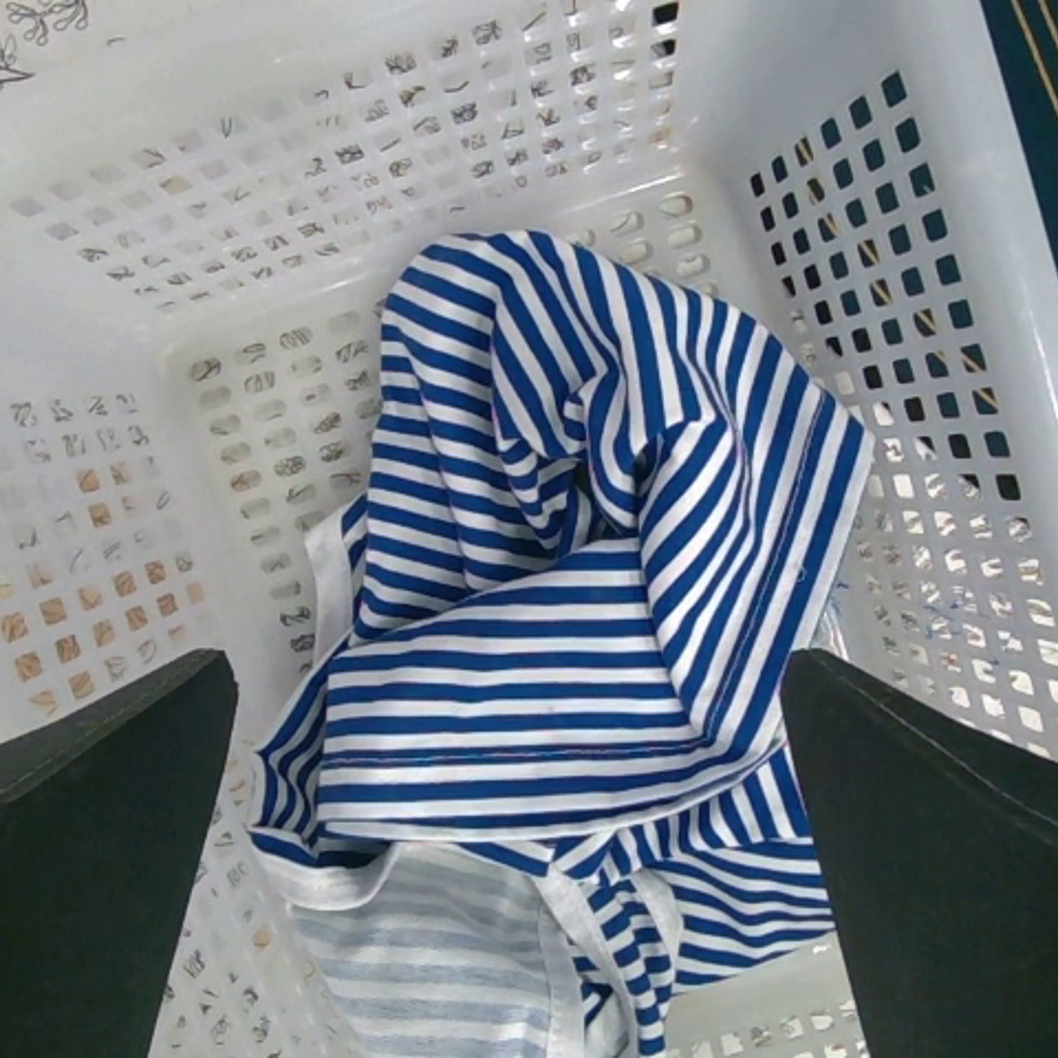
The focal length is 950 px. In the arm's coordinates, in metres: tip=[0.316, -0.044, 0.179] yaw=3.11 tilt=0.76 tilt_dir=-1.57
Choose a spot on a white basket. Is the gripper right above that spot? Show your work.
White basket: pixel (98, 281)
Going straight down, the gripper lands at: (531, 551)
Error right in the picture ≈ -0.122 m
Error up in the picture ≈ 0.078 m
Picture right, in the arm's axes = (cos(yaw), sin(yaw)) = (cos(3.11), sin(3.11)) = (-1.000, 0.032)
Picture up, in the arm's axes = (-sin(yaw), cos(yaw)) = (-0.032, -1.000)
Move = error right · picture right + error up · picture up = -0.122 · (-1.000, 0.032) + 0.078 · (-0.032, -1.000) = (0.120, -0.082) m
Target = tip + move = (0.316, -0.044) + (0.120, -0.082) = (0.436, -0.126) m
Distance to move = √(0.120² + (-0.082)²) = 0.145 m
Lined up (within 0.02 m)? 0.145 ≥ 0.02, so no
